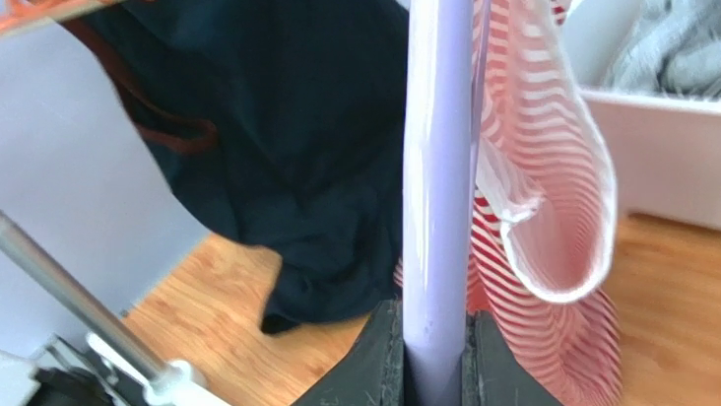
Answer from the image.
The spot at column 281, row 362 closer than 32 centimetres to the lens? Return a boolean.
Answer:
False
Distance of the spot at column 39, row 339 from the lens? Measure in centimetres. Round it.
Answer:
About 90 centimetres from the camera.
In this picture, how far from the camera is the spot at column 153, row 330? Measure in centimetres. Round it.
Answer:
I'd say 82 centimetres.
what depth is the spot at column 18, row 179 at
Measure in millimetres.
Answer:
Roughly 832 millimetres from the viewpoint.
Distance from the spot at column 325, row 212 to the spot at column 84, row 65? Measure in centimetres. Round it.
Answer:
37 centimetres
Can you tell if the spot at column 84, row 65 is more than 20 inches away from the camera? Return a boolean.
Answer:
True
